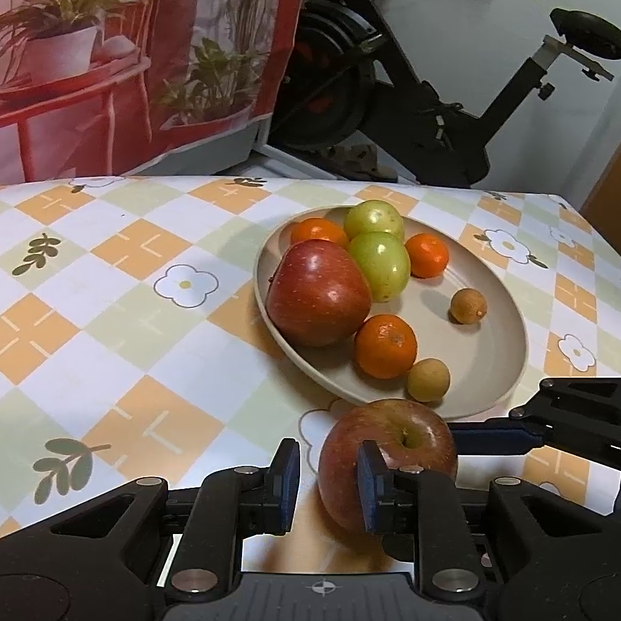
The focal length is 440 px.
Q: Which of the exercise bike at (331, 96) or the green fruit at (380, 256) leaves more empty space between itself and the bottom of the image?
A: the exercise bike
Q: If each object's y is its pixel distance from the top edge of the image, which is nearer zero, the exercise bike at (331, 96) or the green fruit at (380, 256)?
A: the exercise bike
